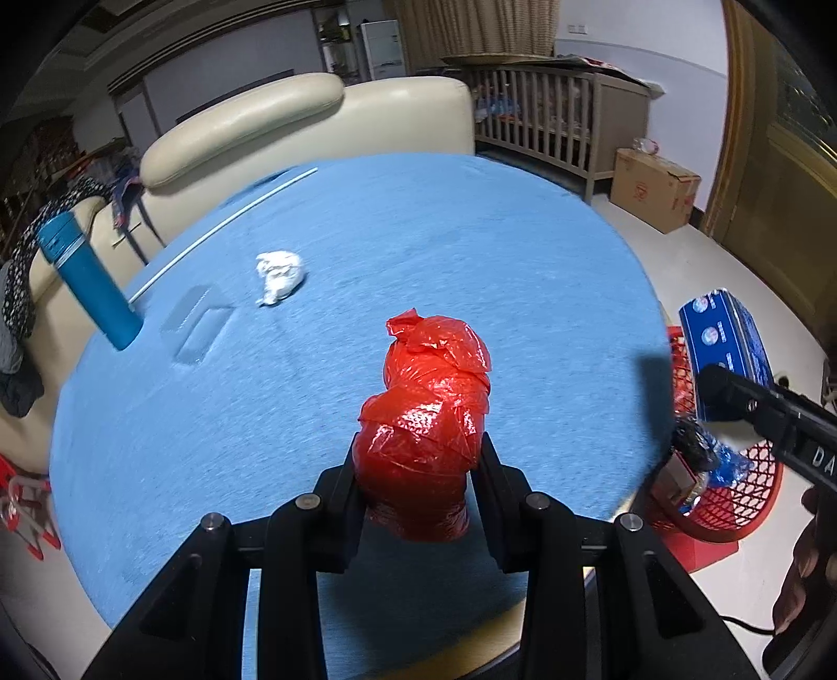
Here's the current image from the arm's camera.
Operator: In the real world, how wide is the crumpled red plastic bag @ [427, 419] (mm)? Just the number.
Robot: 39
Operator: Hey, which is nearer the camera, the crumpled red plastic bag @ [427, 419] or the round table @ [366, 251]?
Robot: crumpled red plastic bag
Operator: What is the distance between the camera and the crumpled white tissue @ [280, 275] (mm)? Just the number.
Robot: 283
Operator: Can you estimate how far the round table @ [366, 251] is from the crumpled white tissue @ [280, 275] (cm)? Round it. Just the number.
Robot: 10
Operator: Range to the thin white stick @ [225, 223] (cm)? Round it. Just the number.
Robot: 50
